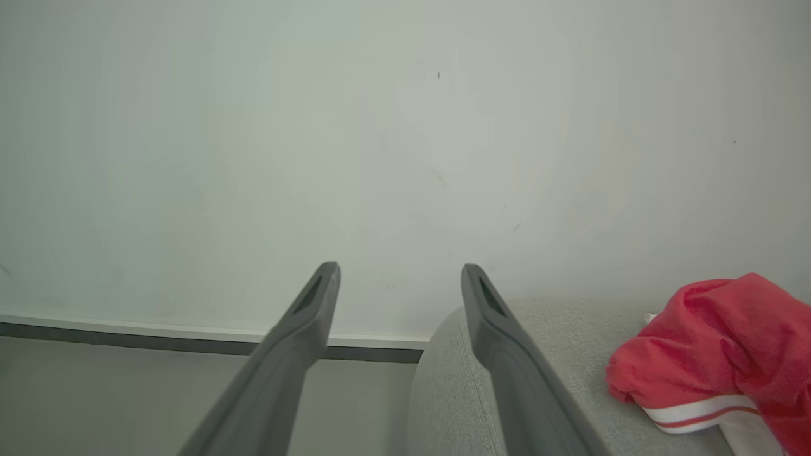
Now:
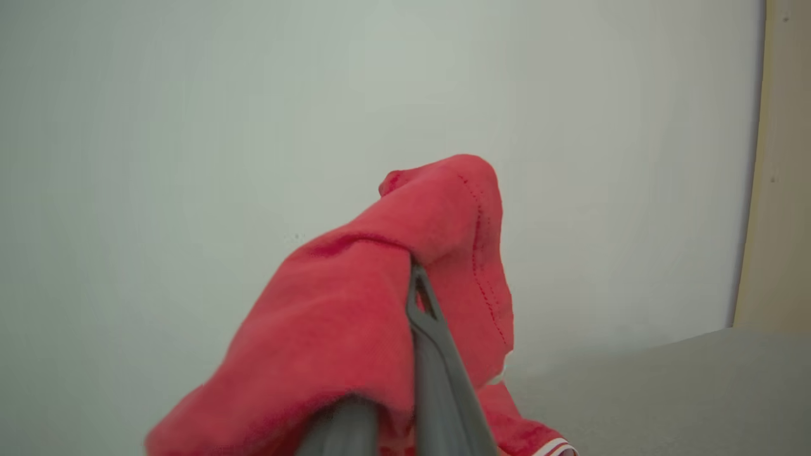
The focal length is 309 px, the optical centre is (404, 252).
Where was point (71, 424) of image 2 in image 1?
[172, 254]
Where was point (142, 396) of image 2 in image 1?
[243, 237]
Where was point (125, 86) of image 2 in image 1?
out of view
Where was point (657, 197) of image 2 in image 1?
out of view
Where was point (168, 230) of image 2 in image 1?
[279, 37]
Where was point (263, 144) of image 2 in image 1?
out of view
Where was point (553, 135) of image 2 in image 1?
out of view
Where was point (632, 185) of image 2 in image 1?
out of view
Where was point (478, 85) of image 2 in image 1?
out of view
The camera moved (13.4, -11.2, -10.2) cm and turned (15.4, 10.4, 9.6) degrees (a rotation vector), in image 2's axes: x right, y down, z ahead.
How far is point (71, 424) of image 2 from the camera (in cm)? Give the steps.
Match in image 1: (172, 254)
Lens distortion: too large to triangulate
Depth by eye ≈ 57.1 cm
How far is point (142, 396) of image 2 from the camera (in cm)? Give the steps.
Match in image 1: (243, 237)
Lens distortion: too large to triangulate
Depth by eye ≈ 59.9 cm
